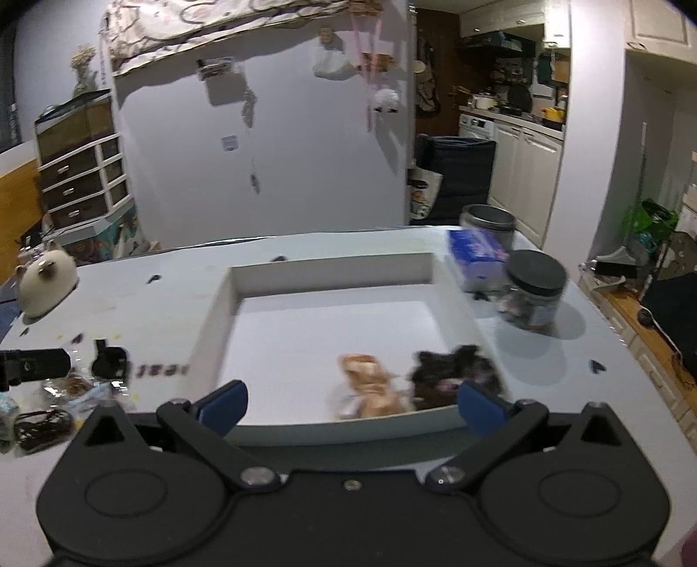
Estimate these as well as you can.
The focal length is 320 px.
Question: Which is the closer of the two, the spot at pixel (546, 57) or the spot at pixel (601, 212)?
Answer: The spot at pixel (601, 212).

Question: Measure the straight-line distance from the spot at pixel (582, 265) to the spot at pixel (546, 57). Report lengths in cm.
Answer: Roughly 189.0cm.

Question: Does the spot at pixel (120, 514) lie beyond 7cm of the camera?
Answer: No.

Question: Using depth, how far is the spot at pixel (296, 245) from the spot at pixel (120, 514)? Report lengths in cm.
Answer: Roughly 60.7cm.

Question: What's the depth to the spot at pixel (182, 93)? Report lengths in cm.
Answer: Roughly 87.9cm.

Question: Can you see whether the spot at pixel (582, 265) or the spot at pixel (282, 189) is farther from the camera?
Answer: The spot at pixel (582, 265).

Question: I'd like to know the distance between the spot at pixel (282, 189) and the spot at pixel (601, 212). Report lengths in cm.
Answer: Roughly 155.4cm.

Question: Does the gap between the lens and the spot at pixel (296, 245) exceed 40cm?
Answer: Yes.

